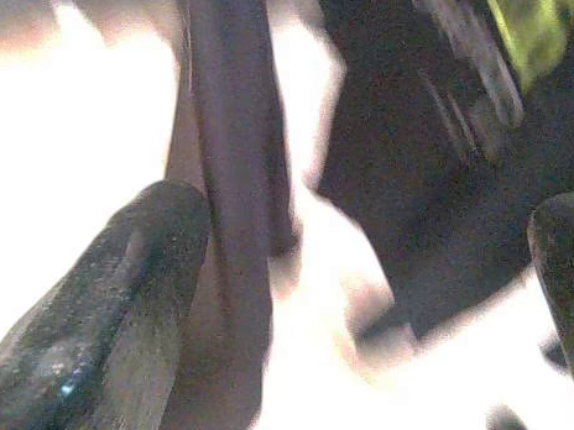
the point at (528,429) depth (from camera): 70.9 centimeters
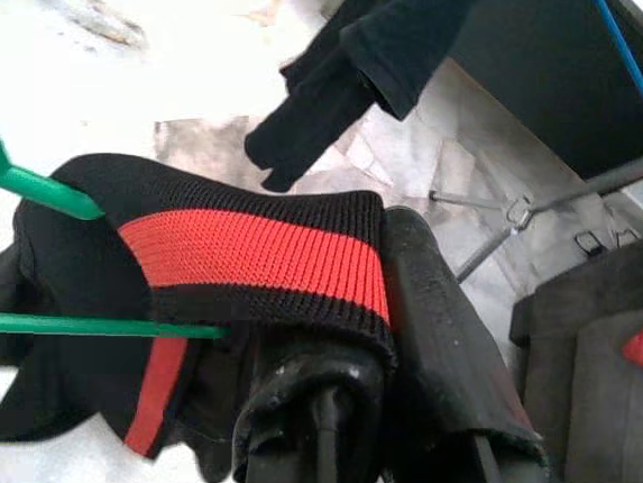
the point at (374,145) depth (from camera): 116.7 centimeters
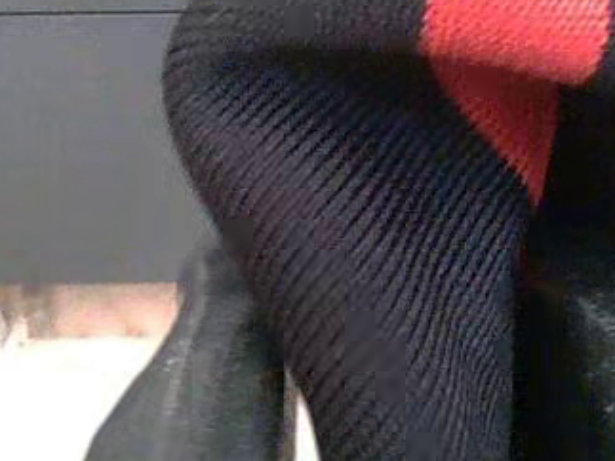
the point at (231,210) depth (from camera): 6.1 centimeters
